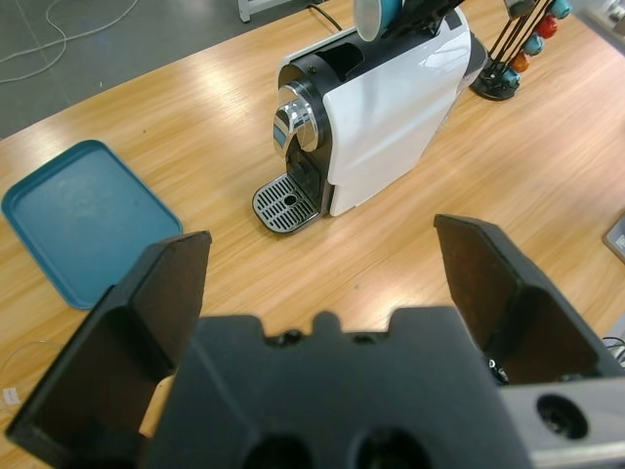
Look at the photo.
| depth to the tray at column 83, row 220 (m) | 0.412 |
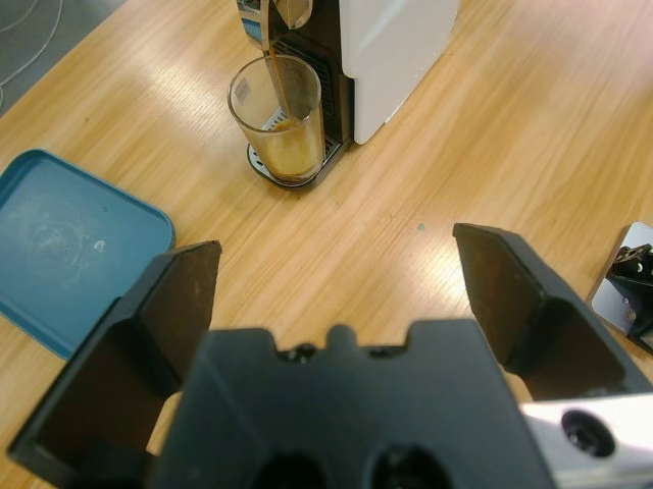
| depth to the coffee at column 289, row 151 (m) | 0.254 |
